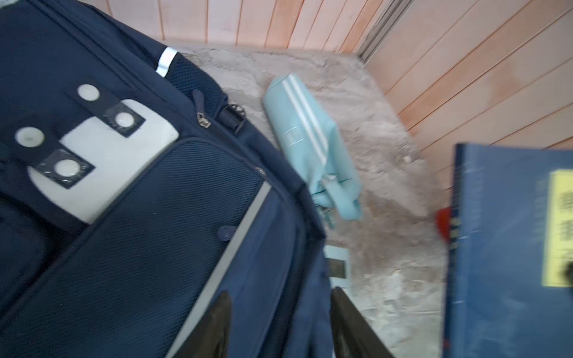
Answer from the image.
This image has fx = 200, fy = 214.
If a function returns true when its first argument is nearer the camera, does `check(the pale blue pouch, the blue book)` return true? No.
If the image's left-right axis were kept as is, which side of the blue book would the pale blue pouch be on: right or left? Left.
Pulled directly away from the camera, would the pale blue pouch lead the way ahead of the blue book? Yes.
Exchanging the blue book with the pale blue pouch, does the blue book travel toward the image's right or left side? Left.
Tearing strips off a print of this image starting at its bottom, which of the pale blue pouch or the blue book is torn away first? The blue book.
